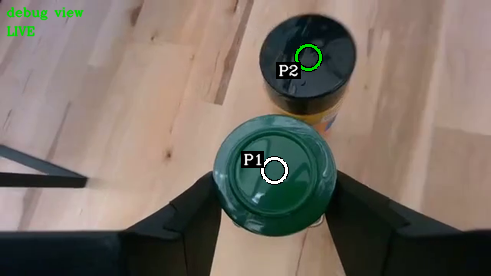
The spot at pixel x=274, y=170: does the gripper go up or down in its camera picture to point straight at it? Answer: Up.
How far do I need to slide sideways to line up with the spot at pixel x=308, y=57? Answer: Right 17 mm.
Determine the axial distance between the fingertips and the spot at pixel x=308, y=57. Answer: Approx. 23 mm.
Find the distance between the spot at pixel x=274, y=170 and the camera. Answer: Approx. 88 mm.
